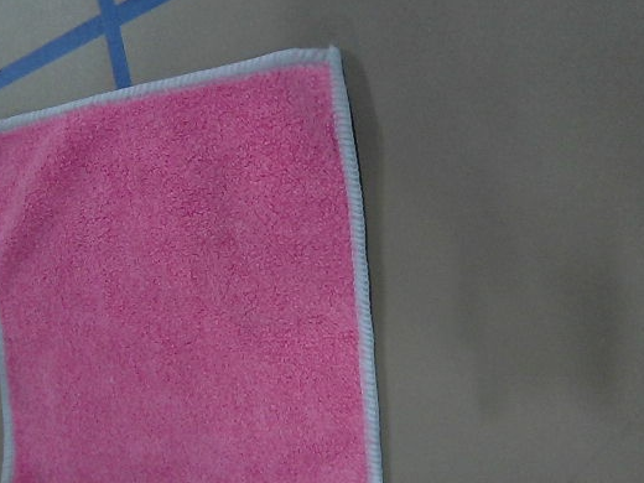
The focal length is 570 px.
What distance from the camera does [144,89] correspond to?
268 mm

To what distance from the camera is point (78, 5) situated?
284 mm

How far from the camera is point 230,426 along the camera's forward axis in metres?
0.27

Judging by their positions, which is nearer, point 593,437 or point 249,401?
point 593,437

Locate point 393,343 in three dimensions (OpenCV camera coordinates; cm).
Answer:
(2.8, 4.1, 22.8)

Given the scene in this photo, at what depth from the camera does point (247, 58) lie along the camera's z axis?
0.24 metres

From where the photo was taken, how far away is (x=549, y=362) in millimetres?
203

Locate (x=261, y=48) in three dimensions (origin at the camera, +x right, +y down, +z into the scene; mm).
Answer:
(-25, -81, 240)

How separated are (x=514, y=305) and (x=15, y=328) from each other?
0.28m

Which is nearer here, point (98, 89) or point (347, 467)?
point (347, 467)

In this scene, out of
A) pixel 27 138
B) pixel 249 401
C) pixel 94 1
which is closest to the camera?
pixel 249 401

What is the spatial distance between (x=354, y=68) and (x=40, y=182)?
0.601ft

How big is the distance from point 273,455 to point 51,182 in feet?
0.59

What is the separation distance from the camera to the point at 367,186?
22.7 cm

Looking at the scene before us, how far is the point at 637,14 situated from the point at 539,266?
8.5cm

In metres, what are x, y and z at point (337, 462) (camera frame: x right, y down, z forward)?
(0.006, 0.092, 0.238)

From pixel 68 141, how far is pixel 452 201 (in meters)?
0.20

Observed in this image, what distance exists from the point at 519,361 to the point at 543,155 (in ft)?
0.24

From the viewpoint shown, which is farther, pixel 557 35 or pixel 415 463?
pixel 415 463

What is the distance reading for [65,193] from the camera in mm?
299

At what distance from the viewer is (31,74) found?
1.003 ft

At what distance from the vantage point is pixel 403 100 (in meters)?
0.22

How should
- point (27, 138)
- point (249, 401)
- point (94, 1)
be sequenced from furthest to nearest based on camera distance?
point (27, 138) → point (94, 1) → point (249, 401)
